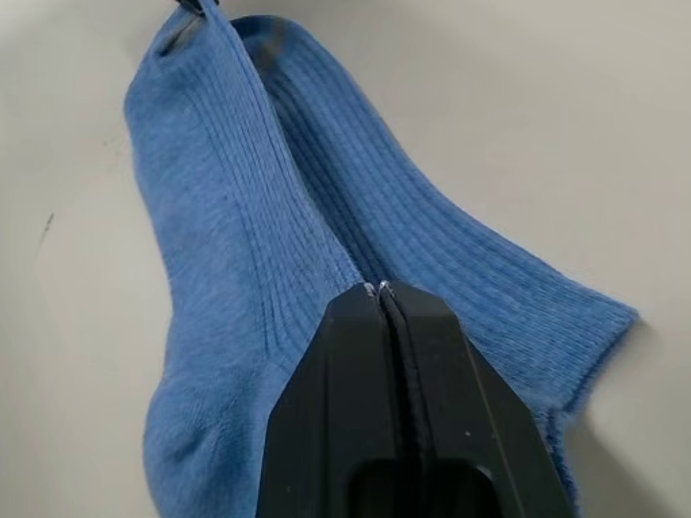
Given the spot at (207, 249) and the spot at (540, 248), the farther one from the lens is the spot at (207, 249).
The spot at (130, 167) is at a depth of 0.231 m.
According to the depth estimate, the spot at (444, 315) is 0.078 m from the camera.
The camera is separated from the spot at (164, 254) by 0.180 m.
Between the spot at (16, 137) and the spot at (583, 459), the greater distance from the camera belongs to the spot at (16, 137).
